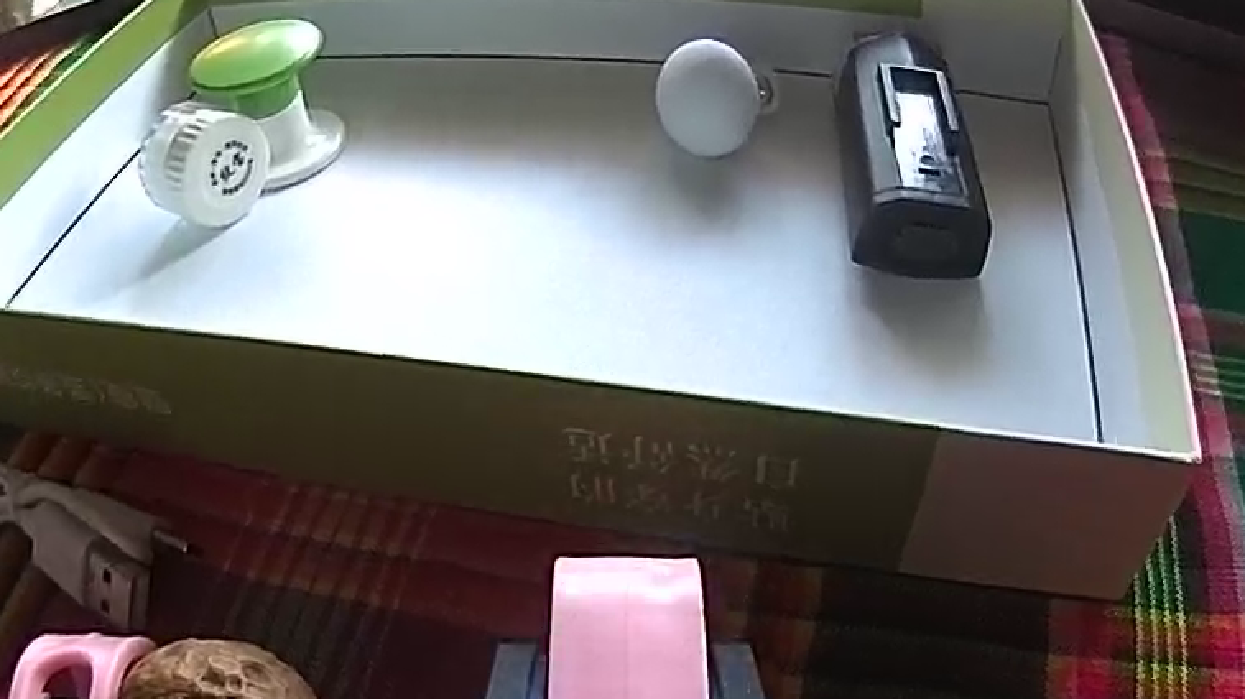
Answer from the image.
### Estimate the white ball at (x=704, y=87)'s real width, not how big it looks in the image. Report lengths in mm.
24 mm

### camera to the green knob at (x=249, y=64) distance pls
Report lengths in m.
0.211 m

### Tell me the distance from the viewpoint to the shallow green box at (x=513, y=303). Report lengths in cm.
19.6 cm

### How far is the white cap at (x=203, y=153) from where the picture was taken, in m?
0.205 m

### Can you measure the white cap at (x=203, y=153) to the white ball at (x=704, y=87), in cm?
11.1 cm

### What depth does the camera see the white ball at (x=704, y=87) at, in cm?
21.0 cm

